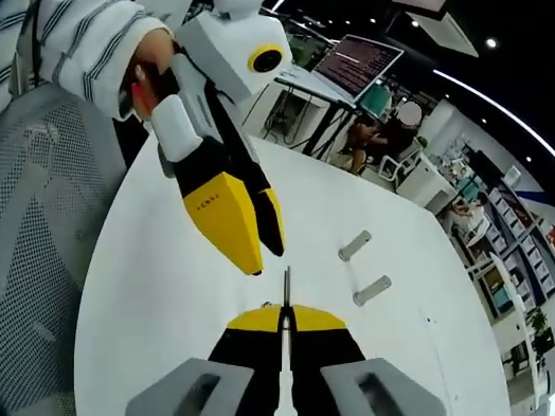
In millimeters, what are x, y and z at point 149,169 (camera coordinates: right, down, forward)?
(-199, -60, 308)

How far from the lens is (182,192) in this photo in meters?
0.104

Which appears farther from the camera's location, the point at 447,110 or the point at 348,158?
the point at 447,110

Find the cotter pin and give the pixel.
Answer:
(286,289)

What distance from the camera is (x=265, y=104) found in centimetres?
176.1

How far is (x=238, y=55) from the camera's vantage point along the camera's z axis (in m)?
0.118

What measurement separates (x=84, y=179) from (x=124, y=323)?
0.573 feet

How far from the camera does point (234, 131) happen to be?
0.491 feet

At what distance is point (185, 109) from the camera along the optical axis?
97 mm

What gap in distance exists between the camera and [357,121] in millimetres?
2060

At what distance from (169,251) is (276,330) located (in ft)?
0.656

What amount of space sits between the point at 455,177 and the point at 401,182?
1.392 metres

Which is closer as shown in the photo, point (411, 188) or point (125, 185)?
point (125, 185)

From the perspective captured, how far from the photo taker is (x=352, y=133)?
210.0cm

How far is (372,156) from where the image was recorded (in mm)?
2083

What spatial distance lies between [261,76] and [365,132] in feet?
7.018

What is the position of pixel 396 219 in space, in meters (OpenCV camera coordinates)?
(0.363, 0.036, 0.618)

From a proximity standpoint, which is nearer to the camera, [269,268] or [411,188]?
[269,268]
